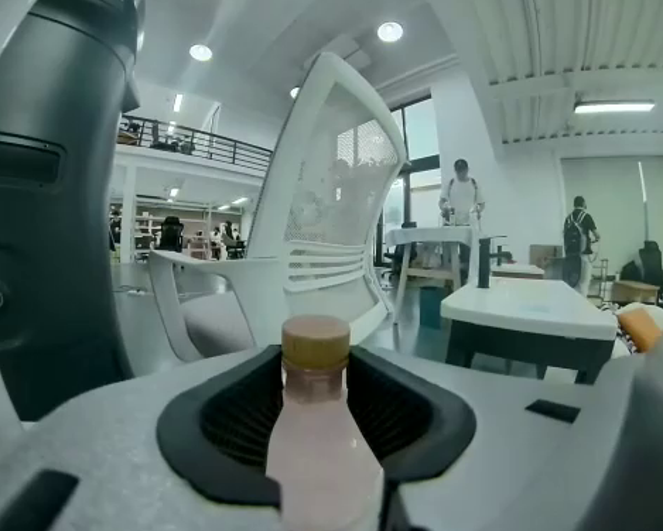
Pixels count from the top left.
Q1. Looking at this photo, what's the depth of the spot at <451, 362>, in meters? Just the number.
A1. 0.511

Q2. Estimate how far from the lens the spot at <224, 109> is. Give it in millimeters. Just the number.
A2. 4200

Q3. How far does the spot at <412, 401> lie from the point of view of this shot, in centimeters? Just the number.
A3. 6.1

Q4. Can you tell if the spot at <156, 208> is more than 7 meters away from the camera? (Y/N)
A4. N

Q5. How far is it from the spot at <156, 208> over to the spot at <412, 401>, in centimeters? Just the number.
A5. 597.4

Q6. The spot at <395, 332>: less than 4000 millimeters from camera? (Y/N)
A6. Y

